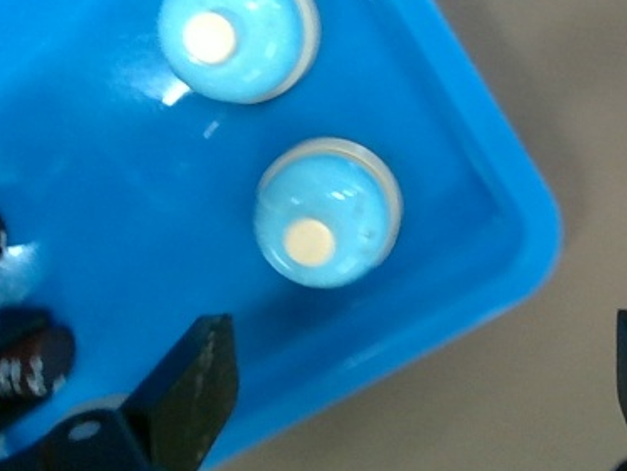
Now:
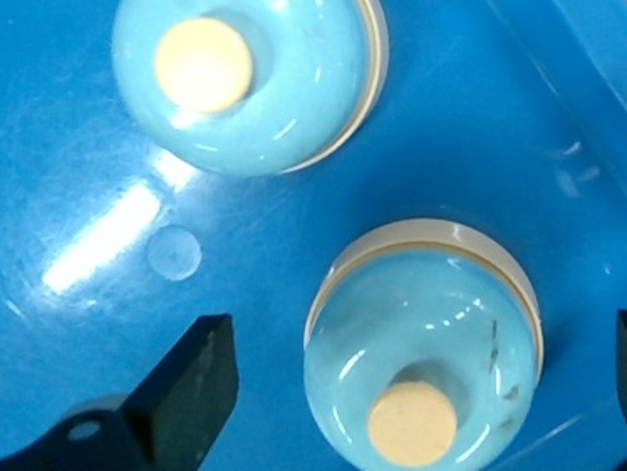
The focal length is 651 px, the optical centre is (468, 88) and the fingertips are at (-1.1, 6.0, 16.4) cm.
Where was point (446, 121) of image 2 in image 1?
[352, 80]
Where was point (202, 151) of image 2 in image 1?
[204, 85]
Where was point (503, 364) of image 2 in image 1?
[365, 218]
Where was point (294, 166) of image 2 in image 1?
[256, 100]
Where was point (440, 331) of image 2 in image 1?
[332, 197]
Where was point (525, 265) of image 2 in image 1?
[393, 169]
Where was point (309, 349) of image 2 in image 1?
[259, 199]
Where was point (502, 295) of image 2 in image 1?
[371, 183]
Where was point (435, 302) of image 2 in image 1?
[332, 183]
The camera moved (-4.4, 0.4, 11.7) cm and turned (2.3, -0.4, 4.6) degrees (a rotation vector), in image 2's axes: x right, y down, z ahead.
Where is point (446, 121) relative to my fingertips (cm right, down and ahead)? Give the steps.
Same point in image 1: (352, 80)
Lens distortion: small
With the camera's turn undone = (352, 80) rotated by (-2.3, 0.4, -4.6) degrees = (357, 115)
Parallax in x = 357 - 446 = -89 px
Pixels from centre = 357 - 468 = -111 px
Depth = (focal length × move right - pixels from centre × move ahead) / parallax = (651 × (-4.4) - (-111) × 11.7) / (-89) = (-2864.4 - (-1298.7)) / (-89) = -1565.7 / (-89) = 17.6 cm
Right of the camera = (x - centre x) × depth / focal length = (446 - 468) × 17.6 / 651 = -0.6 cm
Down from the camera = (y - centre y) × depth / focal length = (121 - 88) × 17.6 / 651 = 0.9 cm
Offset = (right, down, depth) - fingertips = (-0.6, 0.9, 17.6) - (-1.1, 6.0, 16.4) = (0.5, -5.1, 1.2) cm
Between the fingers? no
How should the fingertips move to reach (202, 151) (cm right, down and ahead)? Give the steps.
Same point in image 1: (204, 85)
Lens distortion: small, but the shift is too small to rely on once the turn is undone
Depth by eye ≈ 14.4 cm
Right of the camera = (x - centre x) × depth / focal length = (202 - 468) × 14.4 / 651 = -5.9 cm
Down from the camera = (y - centre y) × depth / focal length = (151 - 88) × 14.4 / 651 = 1.4 cm
Offset = (right, down, depth) - fingertips = (-5.9, 1.4, 14.4) - (-1.1, 6.0, 16.4) = (-4.8, -4.6, -2.0) cm
Between the fingers? no
